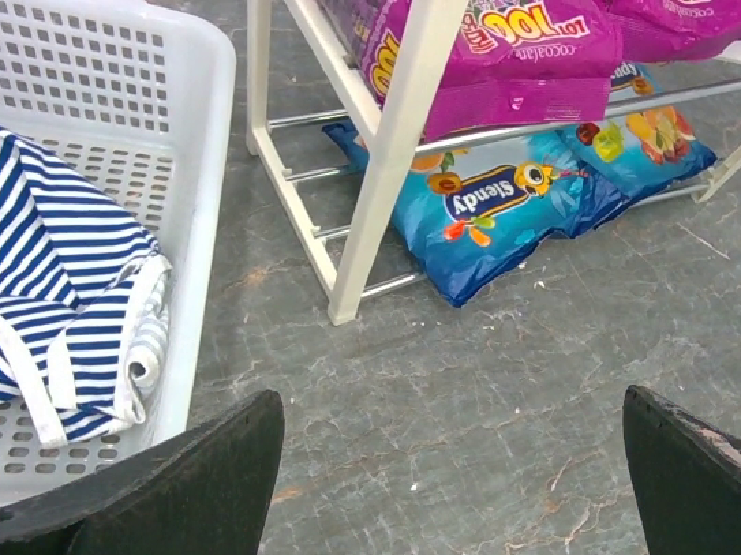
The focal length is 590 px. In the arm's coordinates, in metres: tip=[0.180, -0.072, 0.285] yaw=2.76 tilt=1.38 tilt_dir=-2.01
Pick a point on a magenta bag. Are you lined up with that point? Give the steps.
Magenta bag: at (535, 57)
Where the gripper would land if it went straight down: (326, 551)
Offset right in the image ≈ 0.057 m
Offset up in the image ≈ 0.207 m
Image right, in the arm's axes = (cos(yaw), sin(yaw)) = (cos(2.76), sin(2.76)) = (-0.928, 0.372)
Image up, in the arm's axes = (-sin(yaw), cos(yaw)) = (-0.372, -0.928)
Move = offset right × image right + offset up × image up = 0.057 × (-0.928, 0.372) + 0.207 × (-0.372, -0.928) = (-0.130, -0.171) m
Target = tip + move = (0.180, -0.072) + (-0.130, -0.171) = (0.050, -0.243) m
Length of the move = √((-0.130)² + (-0.171)²) = 0.215 m
Lined up (within 0.02 m)? 0.215 ≥ 0.02, so no
